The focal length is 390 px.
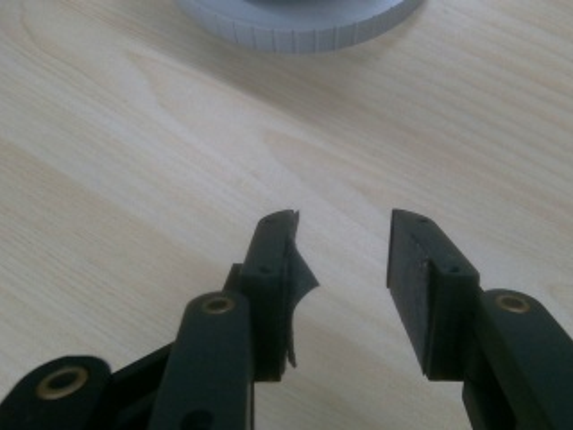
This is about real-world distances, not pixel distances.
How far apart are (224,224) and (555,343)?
5.32 inches

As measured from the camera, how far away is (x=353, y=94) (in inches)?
7.42

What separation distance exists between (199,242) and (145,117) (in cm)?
6.8

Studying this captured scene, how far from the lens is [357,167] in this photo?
177 millimetres

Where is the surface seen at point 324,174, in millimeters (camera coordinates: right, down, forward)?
(18, -18, 177)

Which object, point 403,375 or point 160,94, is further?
point 160,94

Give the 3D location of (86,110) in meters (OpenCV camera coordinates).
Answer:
(-0.096, -0.051, 0.192)

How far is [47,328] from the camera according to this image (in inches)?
6.44

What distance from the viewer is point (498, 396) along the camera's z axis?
6.3 centimetres

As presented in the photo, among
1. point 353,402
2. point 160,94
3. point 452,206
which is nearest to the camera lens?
point 353,402

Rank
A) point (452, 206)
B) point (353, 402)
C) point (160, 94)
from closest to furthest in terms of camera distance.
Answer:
1. point (353, 402)
2. point (452, 206)
3. point (160, 94)

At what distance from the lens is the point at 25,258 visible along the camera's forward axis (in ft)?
0.57

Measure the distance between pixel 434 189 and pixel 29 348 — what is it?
0.600 feet

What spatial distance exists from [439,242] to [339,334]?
0.09 meters

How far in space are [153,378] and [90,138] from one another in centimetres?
15.4

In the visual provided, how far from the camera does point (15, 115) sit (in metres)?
0.19

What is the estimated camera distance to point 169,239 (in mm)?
172

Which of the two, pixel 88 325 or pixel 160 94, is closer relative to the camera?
pixel 88 325

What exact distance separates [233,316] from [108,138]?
15.1cm

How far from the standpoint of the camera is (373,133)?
0.597 feet

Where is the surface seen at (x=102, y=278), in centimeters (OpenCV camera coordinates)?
(-7.7, 2.7, 16.8)

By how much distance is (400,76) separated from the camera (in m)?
0.19
